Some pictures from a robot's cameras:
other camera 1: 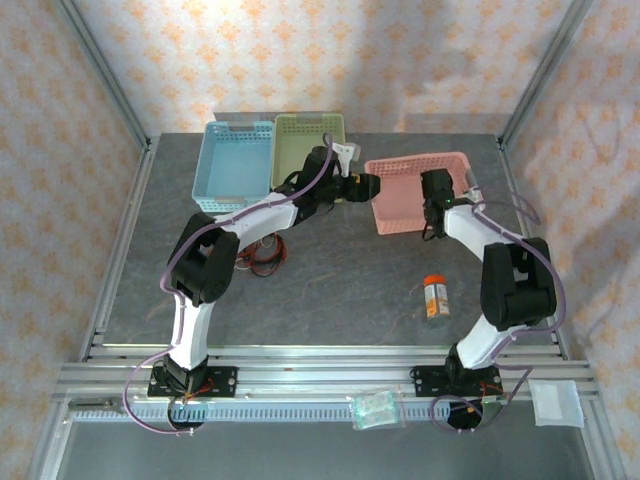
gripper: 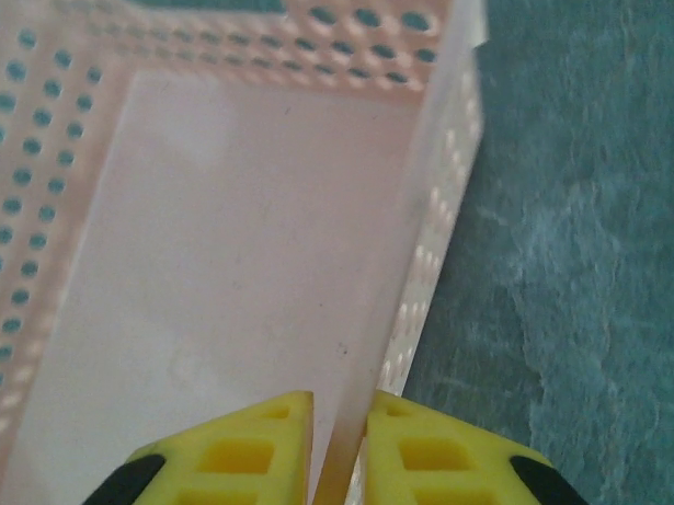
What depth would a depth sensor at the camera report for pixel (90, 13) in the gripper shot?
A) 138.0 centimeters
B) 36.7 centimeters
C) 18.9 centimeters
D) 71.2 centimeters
C) 18.9 centimeters
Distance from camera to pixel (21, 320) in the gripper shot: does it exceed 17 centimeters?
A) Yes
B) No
A) Yes
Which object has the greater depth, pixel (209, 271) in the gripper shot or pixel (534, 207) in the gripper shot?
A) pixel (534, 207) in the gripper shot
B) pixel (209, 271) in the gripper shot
B) pixel (209, 271) in the gripper shot
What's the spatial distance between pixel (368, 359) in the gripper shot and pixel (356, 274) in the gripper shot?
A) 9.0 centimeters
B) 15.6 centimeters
A) 9.0 centimeters
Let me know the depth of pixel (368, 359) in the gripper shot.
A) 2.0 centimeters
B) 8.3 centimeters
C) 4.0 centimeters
B) 8.3 centimeters
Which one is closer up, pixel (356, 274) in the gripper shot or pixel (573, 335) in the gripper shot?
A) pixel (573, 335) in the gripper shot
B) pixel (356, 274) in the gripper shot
A) pixel (573, 335) in the gripper shot
